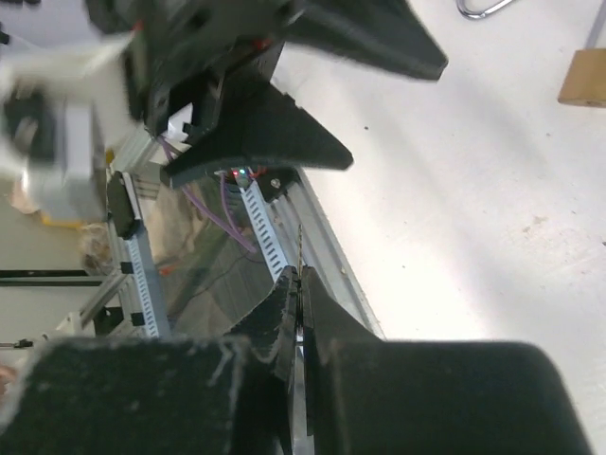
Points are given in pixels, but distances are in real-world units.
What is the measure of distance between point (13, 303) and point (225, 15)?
2626mm

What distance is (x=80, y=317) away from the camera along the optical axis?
930 millimetres

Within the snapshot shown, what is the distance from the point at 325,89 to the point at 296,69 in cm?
7.2

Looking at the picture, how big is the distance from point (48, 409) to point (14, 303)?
2.685m

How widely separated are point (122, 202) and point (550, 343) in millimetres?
834

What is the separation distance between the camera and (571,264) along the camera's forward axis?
0.326m

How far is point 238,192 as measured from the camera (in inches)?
25.07

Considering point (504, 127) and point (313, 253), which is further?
point (313, 253)

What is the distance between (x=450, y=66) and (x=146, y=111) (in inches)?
14.07

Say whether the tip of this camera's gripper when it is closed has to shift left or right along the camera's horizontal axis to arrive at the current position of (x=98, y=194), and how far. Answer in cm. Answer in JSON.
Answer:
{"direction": "left", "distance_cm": 8.3}

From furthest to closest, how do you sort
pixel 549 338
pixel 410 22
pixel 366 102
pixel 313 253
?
pixel 313 253 → pixel 366 102 → pixel 549 338 → pixel 410 22

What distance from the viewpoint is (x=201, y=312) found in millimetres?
878

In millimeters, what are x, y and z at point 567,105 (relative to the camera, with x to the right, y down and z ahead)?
(244, -115, 338)

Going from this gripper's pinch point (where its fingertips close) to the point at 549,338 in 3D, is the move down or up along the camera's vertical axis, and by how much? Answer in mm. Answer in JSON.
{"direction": "down", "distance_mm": 81}

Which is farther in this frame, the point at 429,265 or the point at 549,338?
the point at 429,265

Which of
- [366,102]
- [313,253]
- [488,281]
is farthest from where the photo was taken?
[313,253]

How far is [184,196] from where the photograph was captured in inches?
39.84

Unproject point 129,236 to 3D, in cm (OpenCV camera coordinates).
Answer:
(-40.1, 1.5, 83.9)

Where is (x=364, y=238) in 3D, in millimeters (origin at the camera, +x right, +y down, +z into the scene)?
(75, 10, 462)

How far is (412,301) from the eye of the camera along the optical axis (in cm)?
41.6

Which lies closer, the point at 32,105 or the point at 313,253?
the point at 32,105

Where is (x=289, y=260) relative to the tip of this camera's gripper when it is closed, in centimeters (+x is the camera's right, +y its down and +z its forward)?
(-2.1, 2.6, 39.1)

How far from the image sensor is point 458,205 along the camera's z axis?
393 mm

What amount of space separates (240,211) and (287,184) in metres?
0.123

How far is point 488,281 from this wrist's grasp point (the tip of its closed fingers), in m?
0.289

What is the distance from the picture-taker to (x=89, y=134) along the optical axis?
0.457 feet

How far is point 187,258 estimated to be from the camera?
97.6 centimetres
